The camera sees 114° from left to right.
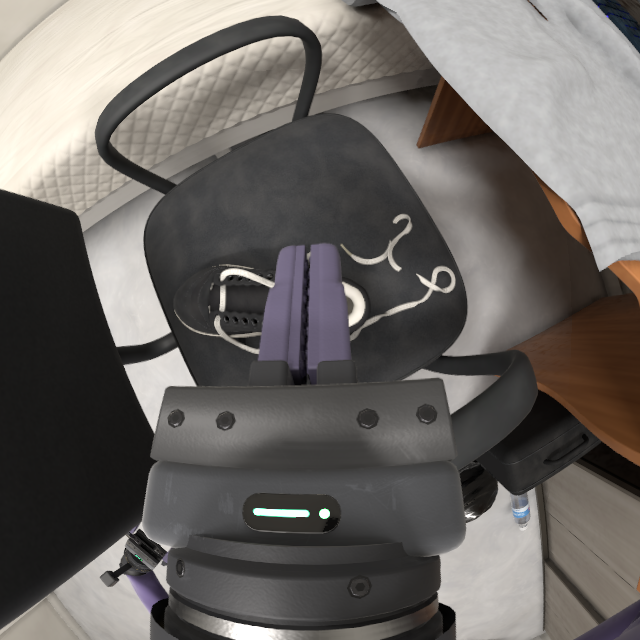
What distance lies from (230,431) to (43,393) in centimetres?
28.5

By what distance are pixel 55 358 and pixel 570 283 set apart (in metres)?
1.283

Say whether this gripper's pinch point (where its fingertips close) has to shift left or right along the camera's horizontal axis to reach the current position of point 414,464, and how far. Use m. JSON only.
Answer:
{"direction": "right", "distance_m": 0.023}

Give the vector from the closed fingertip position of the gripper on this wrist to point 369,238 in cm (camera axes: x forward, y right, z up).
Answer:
(31.5, 7.5, 9.2)

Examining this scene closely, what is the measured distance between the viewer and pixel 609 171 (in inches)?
6.13

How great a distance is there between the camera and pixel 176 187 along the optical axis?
19.01 inches

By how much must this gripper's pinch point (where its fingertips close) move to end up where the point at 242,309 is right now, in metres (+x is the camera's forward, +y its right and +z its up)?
(0.254, -0.090, -0.011)

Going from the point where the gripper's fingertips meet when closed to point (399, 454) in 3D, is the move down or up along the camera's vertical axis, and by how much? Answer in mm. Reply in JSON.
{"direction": "down", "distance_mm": 52}

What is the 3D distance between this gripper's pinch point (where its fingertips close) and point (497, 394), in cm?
21.7

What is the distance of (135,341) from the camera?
946 millimetres

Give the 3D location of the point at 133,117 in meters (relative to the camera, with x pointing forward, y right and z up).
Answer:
(0.528, -0.415, 0.450)

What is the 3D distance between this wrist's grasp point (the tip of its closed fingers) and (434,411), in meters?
0.082

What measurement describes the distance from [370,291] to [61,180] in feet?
2.626

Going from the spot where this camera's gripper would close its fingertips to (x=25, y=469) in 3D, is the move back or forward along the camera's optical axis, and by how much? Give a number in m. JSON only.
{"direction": "forward", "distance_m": 0.033}

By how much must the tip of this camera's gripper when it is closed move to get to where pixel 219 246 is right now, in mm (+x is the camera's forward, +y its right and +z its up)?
(333, -149, 87)

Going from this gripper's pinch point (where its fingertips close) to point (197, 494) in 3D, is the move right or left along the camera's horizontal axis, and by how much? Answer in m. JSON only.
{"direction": "left", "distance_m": 0.021}

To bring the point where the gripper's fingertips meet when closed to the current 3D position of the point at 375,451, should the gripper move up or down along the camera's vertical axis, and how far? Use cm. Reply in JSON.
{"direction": "down", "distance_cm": 5.1}

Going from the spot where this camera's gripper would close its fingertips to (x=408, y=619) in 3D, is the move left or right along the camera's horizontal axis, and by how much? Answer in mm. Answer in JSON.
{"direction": "right", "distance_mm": 19}

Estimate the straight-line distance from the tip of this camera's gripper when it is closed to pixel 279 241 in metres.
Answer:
0.345

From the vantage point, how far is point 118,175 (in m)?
0.687
